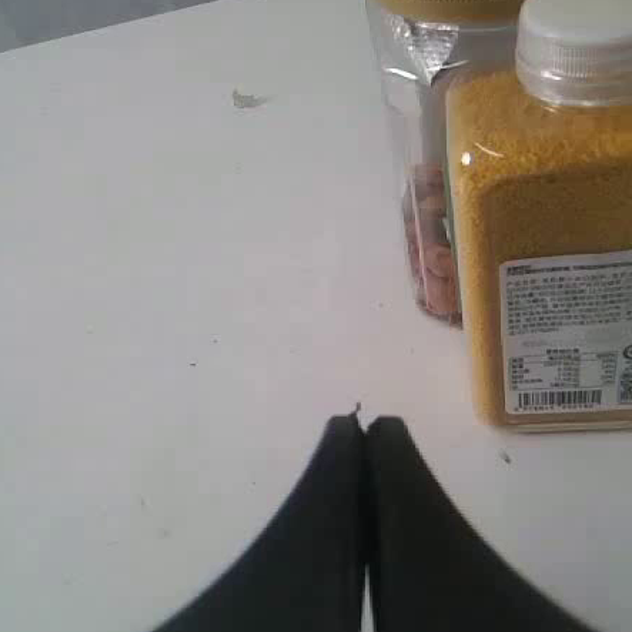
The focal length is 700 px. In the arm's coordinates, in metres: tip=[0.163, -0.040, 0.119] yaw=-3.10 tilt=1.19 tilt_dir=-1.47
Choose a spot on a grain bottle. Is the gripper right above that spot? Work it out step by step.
Grain bottle: pixel (601, 240)
Going straight down, the gripper lands: below the image
Gap right in the image: about 0.064 m
Gap up in the image: about 0.088 m
Image right, in the arm's axes = (cos(yaw), sin(yaw)) = (cos(-3.10), sin(-3.10)) = (-0.999, -0.042)
Image up, in the arm's axes = (-sin(yaw), cos(yaw)) = (0.042, -0.999)
Move = gap right * image right + gap up * image up = 0.064 * (-0.999, -0.042) + 0.088 * (0.042, -0.999) = (-0.060, -0.091) m
Target = tip + move = (0.163, -0.040) + (-0.060, -0.091) = (0.103, -0.131) m
Length of the move = sqrt((-0.060)^2 + (-0.091)^2) = 0.109 m
Lined up (within 0.02 m)? 0.109 >= 0.02, so no
